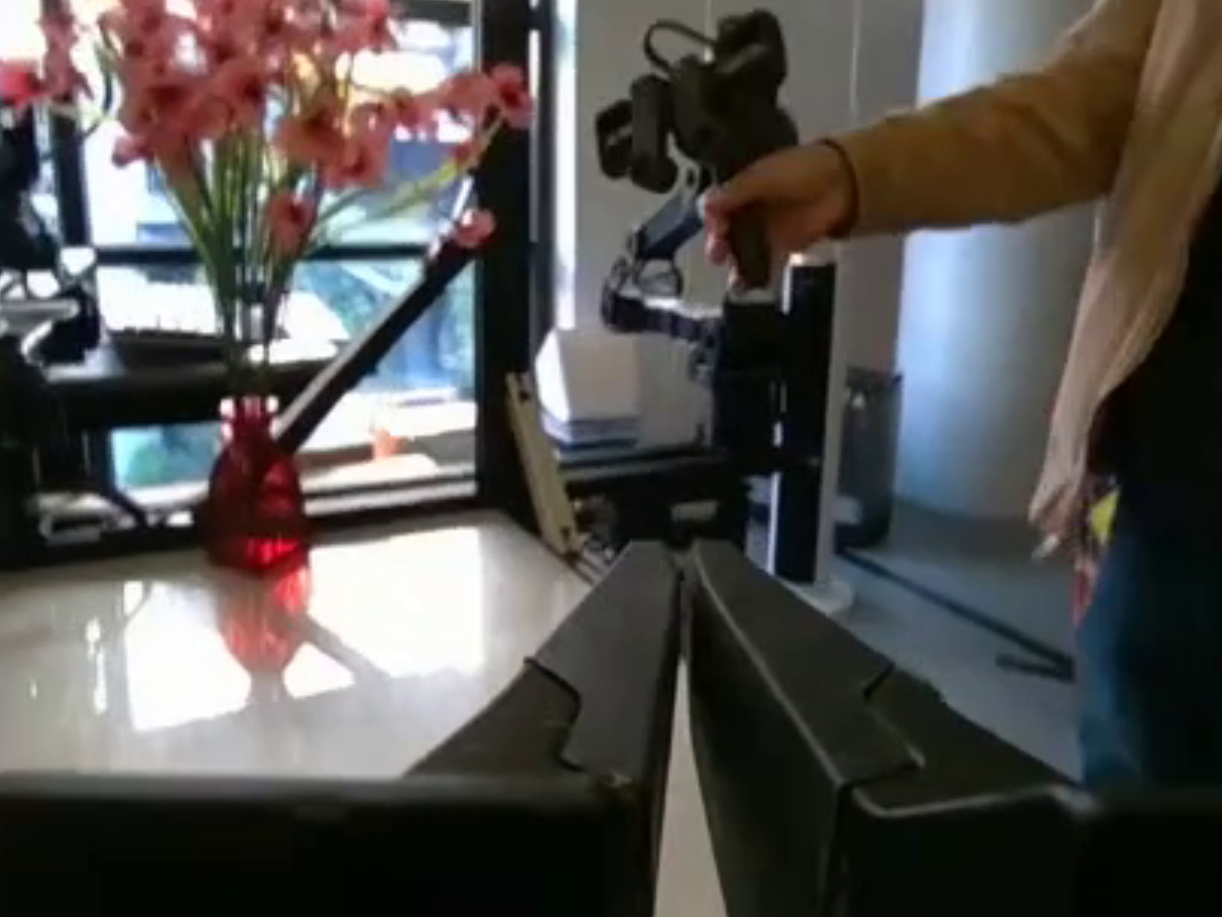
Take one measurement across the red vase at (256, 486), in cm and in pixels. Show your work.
Physical size ≈ 6.5 cm
Edge pixels: (208, 496), (300, 479)
Size in pixels = sqrt((300 - 208)^2 + (496 - 479)^2) = 94 px
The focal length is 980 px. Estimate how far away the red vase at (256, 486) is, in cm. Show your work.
Distance from the camera = focal length * physical size / size in pixels = 980 * 6.5 / 94 = 67.8 cm
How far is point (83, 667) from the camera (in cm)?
52.8
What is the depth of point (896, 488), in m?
3.60
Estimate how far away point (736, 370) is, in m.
0.89
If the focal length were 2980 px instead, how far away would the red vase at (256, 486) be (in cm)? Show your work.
Distance from the camera = focal length * physical size / size in pixels = 2980 * 6.5 / 94 = 206.1 cm
